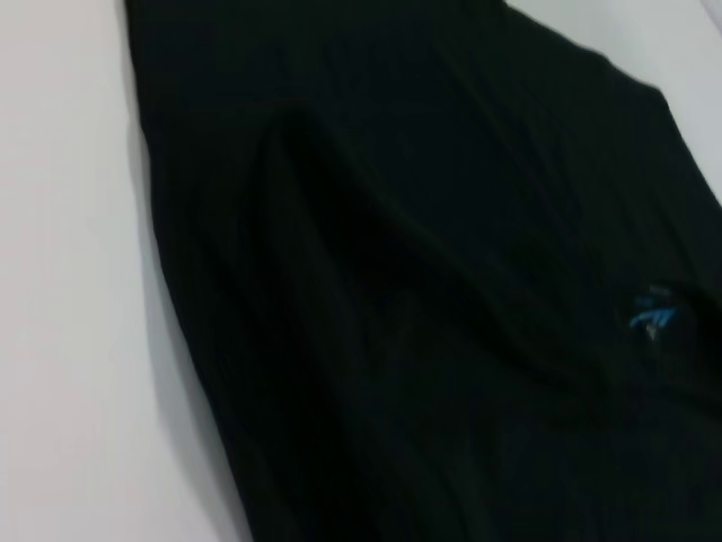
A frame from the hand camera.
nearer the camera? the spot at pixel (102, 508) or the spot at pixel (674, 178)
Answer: spot at pixel (102, 508)
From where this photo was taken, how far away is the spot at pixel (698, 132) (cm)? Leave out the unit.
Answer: 64.6
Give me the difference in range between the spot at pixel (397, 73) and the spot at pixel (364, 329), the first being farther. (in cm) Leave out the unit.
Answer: 11.7
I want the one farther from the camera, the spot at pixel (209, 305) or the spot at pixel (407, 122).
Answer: spot at pixel (407, 122)
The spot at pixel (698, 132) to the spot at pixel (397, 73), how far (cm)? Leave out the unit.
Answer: 40.8
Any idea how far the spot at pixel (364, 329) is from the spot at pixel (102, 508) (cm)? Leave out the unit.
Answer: 11.0
